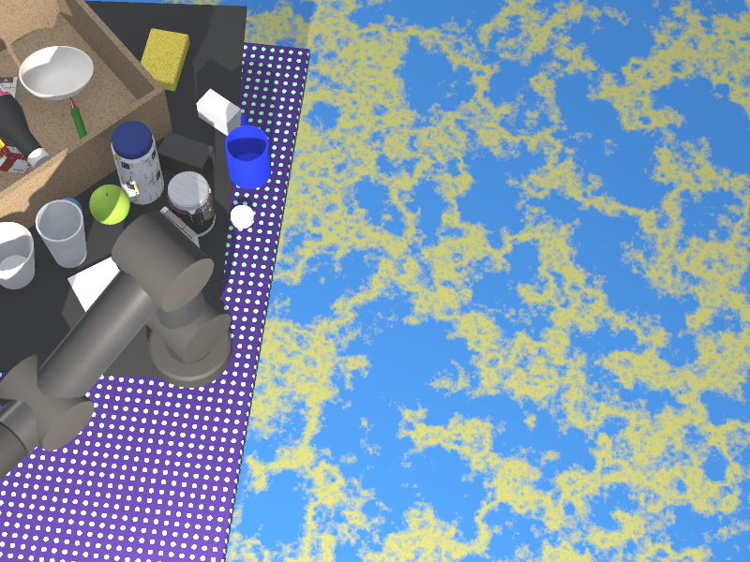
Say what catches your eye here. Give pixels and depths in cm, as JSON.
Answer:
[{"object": "block", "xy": [218, 111], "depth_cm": 275.3}, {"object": "mug", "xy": [247, 155], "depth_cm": 276.1}]

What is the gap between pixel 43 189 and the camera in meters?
2.656

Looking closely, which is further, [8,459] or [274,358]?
[274,358]

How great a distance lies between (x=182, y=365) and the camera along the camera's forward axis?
257.2 cm

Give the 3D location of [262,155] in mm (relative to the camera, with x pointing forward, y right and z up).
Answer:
(2671, -168, 187)

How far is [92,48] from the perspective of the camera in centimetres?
284.4

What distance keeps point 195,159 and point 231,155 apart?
6.7 cm

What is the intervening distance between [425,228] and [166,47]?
823 mm

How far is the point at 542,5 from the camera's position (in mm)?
3698

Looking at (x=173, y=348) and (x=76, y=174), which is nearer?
(x=173, y=348)

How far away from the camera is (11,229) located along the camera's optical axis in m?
2.633

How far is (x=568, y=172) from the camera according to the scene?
3523mm

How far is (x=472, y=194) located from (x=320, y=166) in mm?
307

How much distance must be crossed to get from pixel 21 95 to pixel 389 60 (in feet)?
3.368

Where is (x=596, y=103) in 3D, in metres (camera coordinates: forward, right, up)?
(3.593, 0.446, 0.357)

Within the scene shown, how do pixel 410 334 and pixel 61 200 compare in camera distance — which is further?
pixel 410 334

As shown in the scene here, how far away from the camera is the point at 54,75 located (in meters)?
2.821

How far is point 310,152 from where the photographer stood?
3544mm
